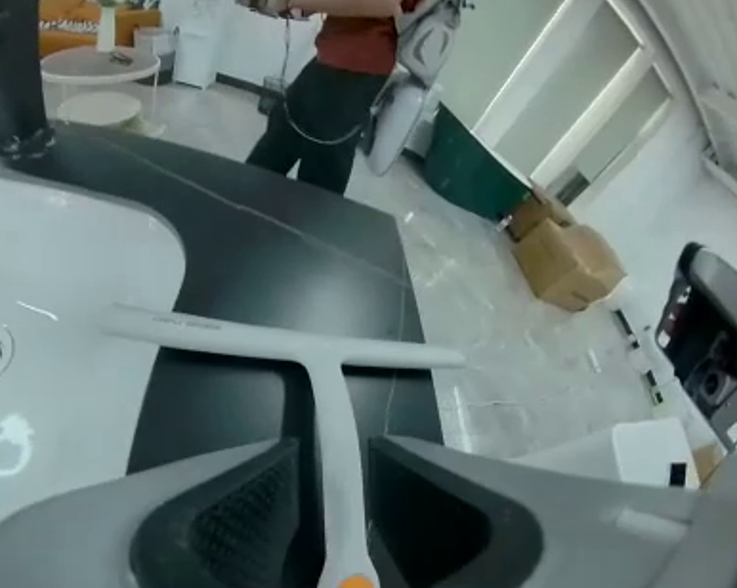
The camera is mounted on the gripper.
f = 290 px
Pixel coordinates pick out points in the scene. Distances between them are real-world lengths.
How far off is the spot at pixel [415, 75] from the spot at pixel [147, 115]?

The distance is about 176.6 centimeters.

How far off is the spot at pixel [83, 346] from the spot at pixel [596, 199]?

The distance is about 492.4 centimeters.

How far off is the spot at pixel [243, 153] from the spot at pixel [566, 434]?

The distance is about 275.0 centimeters.

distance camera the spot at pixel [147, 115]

Around 140.9 centimeters.

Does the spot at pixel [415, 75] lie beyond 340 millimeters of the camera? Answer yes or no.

yes

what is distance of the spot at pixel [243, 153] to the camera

It's about 160.5 centimeters away.

